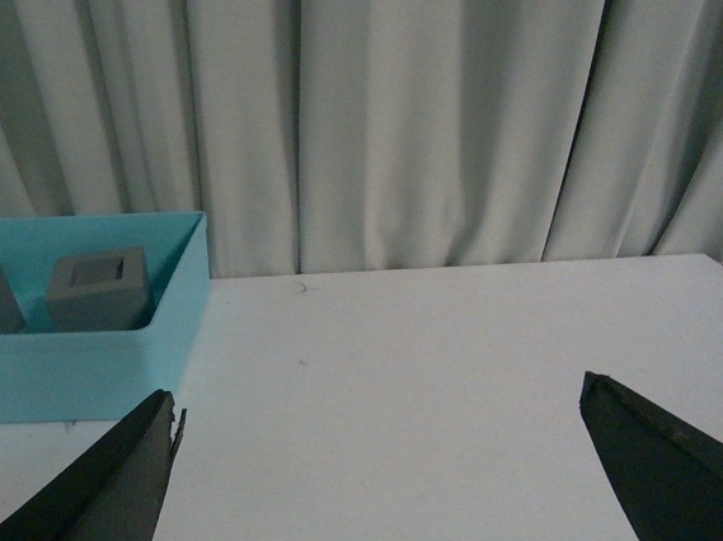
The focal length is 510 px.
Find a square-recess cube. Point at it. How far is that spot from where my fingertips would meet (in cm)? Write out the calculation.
Where the fingertips would meet: pixel (356, 394), depth ≈ 10.0 cm
Square-recess cube: pixel (101, 292), depth ≈ 48.0 cm
Forward = object depth - fingertip depth = 48.0 - 10.0 = 38.0 cm
Right of the fingertips ≈ -21.3 cm
Down from the fingertips ≈ -1.1 cm
Total distance = √(forward² + right² + down²) = √(38.0² + (-21.3)² + (-1.1)²) = 43.6 cm
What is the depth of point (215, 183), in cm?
57.4
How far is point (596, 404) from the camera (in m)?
0.10
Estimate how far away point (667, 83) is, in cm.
53.3
